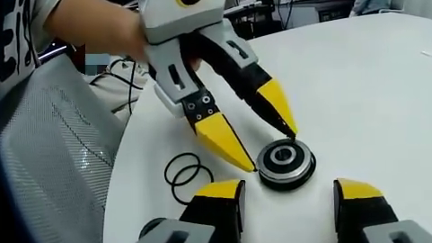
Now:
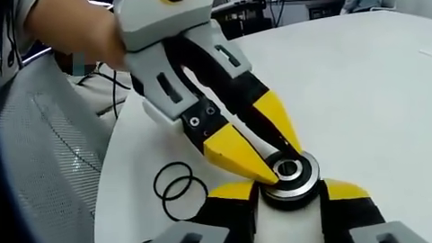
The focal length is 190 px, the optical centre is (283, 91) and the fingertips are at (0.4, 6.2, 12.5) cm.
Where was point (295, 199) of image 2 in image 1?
[288, 182]
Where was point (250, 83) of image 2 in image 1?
[255, 72]
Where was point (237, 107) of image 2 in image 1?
[244, 93]
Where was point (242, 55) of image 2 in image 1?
[249, 49]
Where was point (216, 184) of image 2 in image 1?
[221, 172]
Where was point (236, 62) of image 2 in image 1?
[245, 55]
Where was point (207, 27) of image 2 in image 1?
[219, 26]
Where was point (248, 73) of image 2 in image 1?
[254, 64]
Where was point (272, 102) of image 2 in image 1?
[274, 89]
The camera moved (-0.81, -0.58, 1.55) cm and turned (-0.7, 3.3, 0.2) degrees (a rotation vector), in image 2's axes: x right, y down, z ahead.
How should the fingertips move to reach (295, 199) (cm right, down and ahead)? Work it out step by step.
In image 1: (288, 182)
Lens distortion: too large to triangulate
Estimated depth ≈ 10.4 cm
Right of the camera ≈ 0.7 cm
Down from the camera ≈ 6.7 cm
Offset = (right, down, depth) − fingertips = (0.7, 6.7, 10.4) − (0.4, 6.2, 12.5) = (0.3, 0.5, -2.1) cm
Would the fingertips close on that exact spot? yes
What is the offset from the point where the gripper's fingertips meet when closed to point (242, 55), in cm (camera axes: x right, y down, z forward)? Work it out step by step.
In image 1: (249, 49)
Lens distortion: small
Without the rotation = (249, 49) rotated by (0.7, -3.3, -0.2) degrees = (237, 46)
Parallax in y = 46 − 55 = -9 px, too small to triangulate
Estimated depth ≈ 14.0 cm
Right of the camera ≈ -3.2 cm
Down from the camera ≈ -2.7 cm
Offset = (right, down, depth) − fingertips = (-3.2, -2.7, 14.0) − (0.4, 6.2, 12.5) = (-3.6, -8.9, 1.5) cm
Would the fingertips close on that exact spot? no
